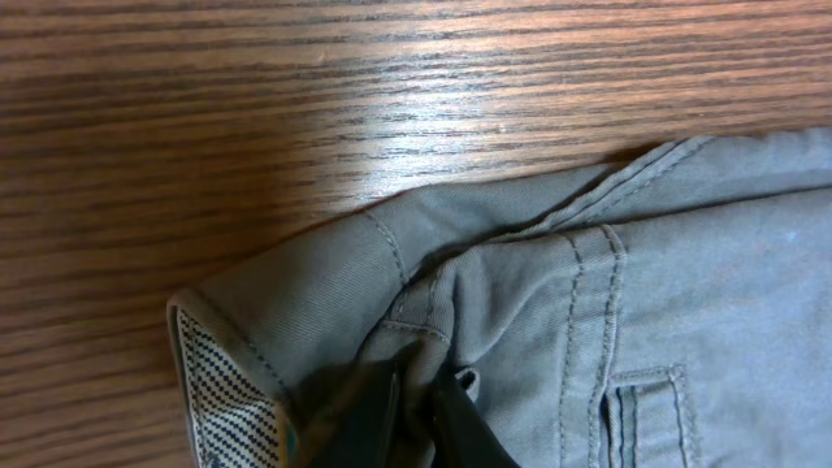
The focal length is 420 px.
[request] If you push the stitched pocket sideways from its left side, as seen from the camera, does it move toward the gripper or away from the gripper?
[reply] away from the gripper
[request] Which way should the gripper drift, right or left, to steer clear of the stitched pocket?
[reply] left
